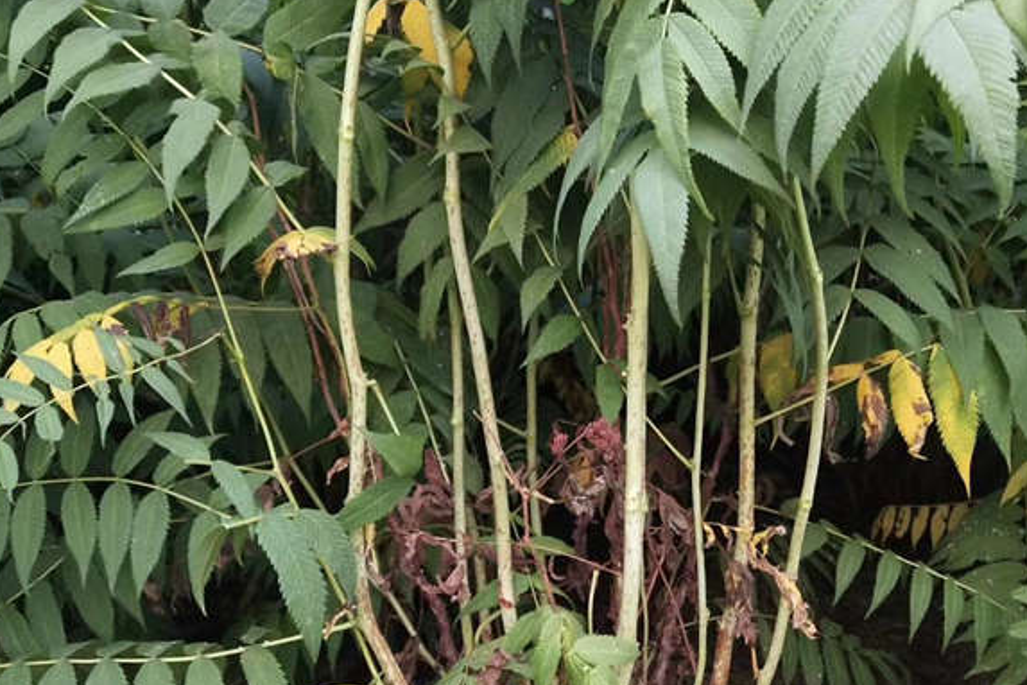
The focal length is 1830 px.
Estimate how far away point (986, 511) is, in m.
1.527
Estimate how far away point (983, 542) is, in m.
1.498
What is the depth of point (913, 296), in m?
1.339
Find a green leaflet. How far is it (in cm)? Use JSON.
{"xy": [979, 83], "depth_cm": 98.4}
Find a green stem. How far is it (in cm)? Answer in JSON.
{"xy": [341, 255], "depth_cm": 120.3}
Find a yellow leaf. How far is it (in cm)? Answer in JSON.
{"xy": [954, 413], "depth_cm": 134.9}
